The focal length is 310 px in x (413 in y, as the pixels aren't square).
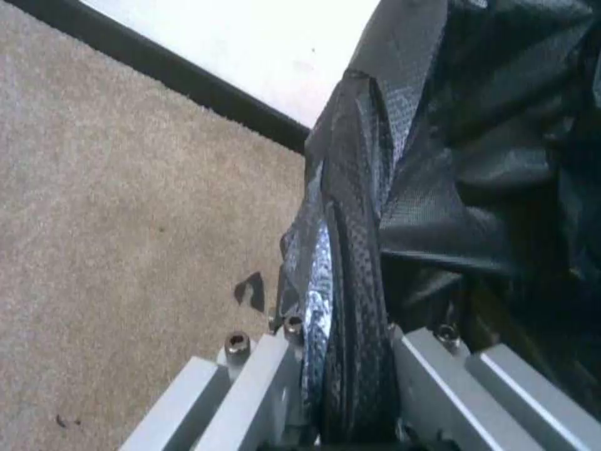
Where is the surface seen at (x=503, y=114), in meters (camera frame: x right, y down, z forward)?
(0.104, -0.044, 0.155)

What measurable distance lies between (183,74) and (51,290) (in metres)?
0.31

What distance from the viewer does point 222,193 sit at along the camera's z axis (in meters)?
0.52

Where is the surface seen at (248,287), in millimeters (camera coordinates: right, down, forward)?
(-82, 70, 479)

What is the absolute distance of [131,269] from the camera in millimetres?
412

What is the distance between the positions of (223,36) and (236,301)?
1.000 feet

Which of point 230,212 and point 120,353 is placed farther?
point 230,212

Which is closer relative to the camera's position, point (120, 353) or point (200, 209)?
point (120, 353)

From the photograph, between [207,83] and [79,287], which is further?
[207,83]

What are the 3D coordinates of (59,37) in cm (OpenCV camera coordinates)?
(-37.3, -22.1, 46.5)

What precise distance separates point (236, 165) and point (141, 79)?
0.622ft

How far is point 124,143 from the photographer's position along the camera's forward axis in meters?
0.46

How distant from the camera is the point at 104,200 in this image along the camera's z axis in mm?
425

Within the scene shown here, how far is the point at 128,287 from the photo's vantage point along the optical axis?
403 millimetres

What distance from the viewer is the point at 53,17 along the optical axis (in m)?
0.46

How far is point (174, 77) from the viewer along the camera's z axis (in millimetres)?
516

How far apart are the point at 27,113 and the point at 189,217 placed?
0.772 feet

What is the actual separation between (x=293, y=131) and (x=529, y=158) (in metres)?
0.46

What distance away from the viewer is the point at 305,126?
573 mm

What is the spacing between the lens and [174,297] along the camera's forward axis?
1.394 ft

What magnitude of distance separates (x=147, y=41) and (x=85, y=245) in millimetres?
253
